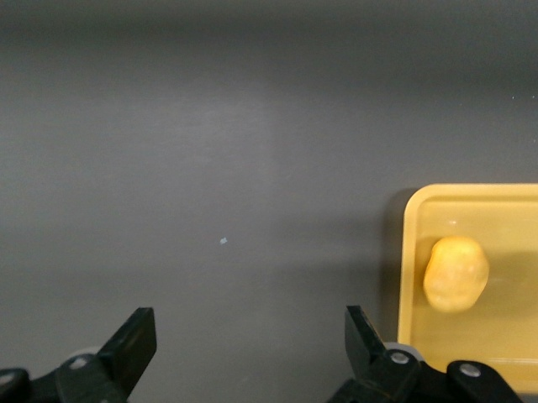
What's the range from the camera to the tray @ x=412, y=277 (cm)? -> roughly 39.5 cm
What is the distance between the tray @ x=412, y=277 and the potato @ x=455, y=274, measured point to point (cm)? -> roughly 4.7 cm
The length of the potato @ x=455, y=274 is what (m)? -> roughly 0.094 m
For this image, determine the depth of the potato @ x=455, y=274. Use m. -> roughly 0.369 m
